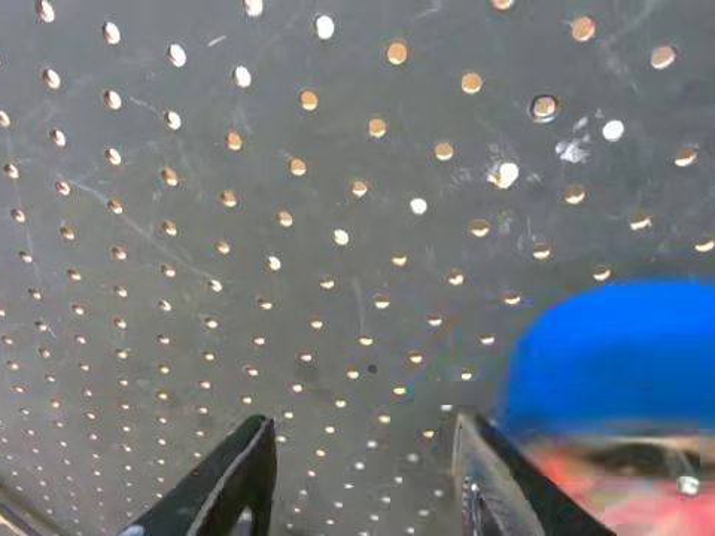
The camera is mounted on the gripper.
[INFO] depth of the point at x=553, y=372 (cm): 16.8
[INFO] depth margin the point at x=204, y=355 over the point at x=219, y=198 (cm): 3.9
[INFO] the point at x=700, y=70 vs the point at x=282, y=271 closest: point at x=700, y=70
